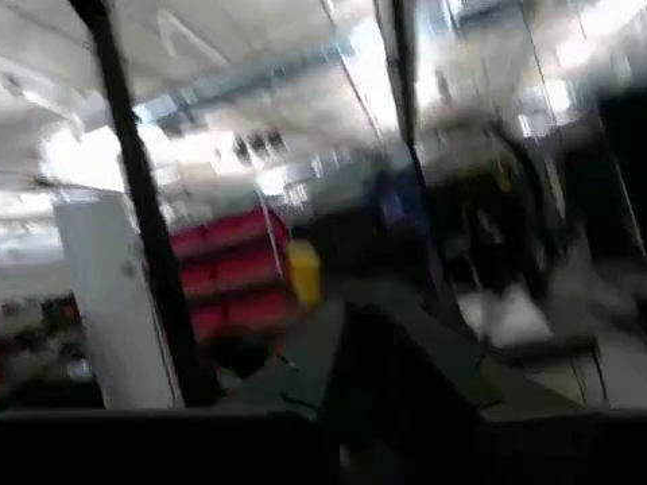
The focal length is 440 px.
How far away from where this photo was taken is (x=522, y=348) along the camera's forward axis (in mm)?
993

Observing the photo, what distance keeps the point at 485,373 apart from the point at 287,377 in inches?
1.18

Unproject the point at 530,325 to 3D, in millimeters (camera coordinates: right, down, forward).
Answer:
(522, 209, 1094)

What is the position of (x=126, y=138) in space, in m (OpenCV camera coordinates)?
(-0.307, -0.162, 0.678)

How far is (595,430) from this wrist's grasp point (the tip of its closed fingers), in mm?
73

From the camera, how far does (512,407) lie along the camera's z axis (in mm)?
56

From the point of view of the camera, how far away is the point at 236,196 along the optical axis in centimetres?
387.1

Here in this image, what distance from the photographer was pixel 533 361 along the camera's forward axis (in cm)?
98.5

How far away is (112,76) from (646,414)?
2.499 feet

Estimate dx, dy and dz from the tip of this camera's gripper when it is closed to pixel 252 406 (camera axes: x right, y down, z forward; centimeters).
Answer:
(-2.0, 0.3, -5.2)

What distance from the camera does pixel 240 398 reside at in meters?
0.059

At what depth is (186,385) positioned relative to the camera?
26.32 inches

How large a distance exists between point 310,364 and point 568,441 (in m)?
0.038

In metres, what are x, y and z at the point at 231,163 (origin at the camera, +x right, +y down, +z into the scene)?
(-0.812, -0.694, 3.856)

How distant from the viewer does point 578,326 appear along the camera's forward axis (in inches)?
39.89

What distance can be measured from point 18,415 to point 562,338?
1118 millimetres

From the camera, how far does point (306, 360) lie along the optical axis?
0.232 feet

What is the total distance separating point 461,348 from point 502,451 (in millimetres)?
24

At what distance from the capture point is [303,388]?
6.2 cm

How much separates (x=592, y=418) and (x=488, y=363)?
32mm
